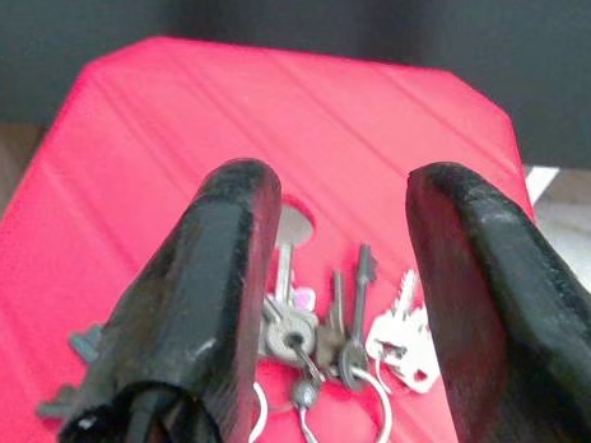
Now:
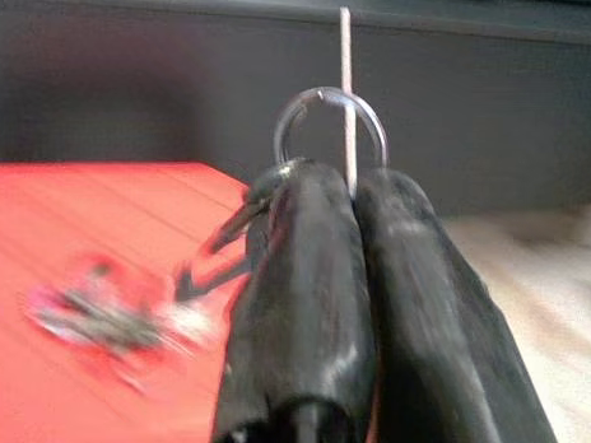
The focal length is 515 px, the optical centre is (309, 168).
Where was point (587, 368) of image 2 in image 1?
out of view
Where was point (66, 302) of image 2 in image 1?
hidden
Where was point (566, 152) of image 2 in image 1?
out of view
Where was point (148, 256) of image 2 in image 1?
[358, 204]
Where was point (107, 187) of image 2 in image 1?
[306, 84]
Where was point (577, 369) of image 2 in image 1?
out of view
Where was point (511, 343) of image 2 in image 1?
on the gripper
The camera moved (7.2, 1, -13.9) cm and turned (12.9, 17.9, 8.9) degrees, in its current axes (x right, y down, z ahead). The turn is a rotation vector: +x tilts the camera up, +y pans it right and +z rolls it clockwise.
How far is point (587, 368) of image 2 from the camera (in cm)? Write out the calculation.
Match in image 1: out of view, so can't triangulate
Depth ≈ 93.6 cm
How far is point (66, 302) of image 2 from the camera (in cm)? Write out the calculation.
Match in image 1: hidden, so can't triangulate
Depth ≈ 32.7 cm
